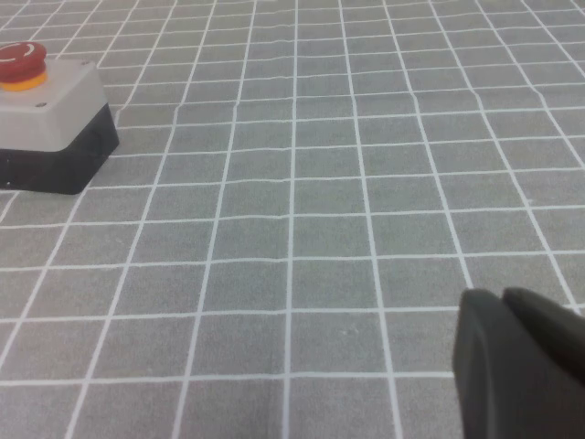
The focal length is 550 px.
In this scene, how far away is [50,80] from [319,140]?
18.9cm

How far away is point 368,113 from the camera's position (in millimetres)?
441

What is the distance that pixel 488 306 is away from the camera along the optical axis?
0.318 feet

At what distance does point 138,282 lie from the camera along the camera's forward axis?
31.6 centimetres

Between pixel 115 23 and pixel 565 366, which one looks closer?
pixel 565 366

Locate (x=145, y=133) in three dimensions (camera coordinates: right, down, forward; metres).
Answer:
(-0.110, -0.073, 0.439)

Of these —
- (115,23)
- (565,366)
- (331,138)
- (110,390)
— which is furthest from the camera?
(115,23)

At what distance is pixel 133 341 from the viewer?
11.18 inches

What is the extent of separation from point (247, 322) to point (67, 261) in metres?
0.12

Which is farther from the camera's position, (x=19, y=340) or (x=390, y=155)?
(x=390, y=155)

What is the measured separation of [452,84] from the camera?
1.534 feet

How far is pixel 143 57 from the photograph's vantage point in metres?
0.55

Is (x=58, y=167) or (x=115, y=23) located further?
(x=115, y=23)

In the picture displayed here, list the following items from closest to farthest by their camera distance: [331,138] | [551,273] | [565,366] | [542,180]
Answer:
[565,366]
[551,273]
[542,180]
[331,138]

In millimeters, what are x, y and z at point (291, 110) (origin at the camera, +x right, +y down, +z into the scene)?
(5, -95, 455)

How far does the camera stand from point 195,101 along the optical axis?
476mm

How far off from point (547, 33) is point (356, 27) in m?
0.18

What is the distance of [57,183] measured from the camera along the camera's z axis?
1.232 ft

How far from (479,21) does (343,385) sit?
44.8 centimetres

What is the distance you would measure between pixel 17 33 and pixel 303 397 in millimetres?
562

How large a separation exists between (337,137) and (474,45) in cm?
20.1

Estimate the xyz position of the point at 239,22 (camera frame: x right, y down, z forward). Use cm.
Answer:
(-4.9, -22.2, 60.5)

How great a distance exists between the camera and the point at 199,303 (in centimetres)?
30.1
